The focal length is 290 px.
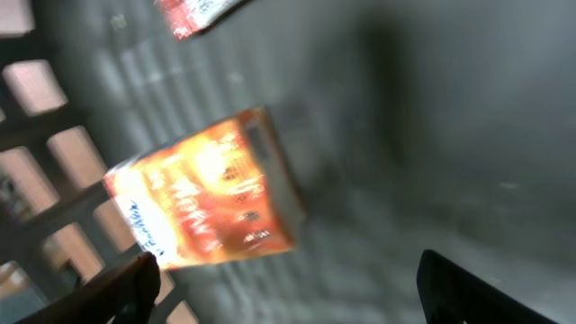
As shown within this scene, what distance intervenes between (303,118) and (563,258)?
0.11m

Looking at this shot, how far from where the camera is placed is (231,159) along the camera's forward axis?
0.333ft

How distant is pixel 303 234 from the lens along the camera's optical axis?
0.14m

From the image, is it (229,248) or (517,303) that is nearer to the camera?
(517,303)

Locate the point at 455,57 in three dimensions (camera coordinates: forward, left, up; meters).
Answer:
(0.091, -0.052, 0.033)

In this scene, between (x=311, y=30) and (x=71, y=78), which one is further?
(x=71, y=78)

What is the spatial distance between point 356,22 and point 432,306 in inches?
3.59

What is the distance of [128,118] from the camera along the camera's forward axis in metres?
0.14

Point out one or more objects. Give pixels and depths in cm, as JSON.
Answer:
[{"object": "orange carton", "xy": [211, 193], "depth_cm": 10.8}]

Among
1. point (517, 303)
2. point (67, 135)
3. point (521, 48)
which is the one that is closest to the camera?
point (517, 303)

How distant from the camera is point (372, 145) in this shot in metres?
0.11

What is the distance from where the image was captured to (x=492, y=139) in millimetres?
97

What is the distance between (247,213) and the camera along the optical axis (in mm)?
107

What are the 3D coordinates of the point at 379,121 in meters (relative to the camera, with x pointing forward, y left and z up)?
(0.106, -0.033, 0.015)

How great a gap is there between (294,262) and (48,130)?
0.13 meters

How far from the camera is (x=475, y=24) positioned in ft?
0.28

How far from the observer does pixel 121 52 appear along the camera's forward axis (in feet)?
0.42

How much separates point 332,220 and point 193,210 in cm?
6.0
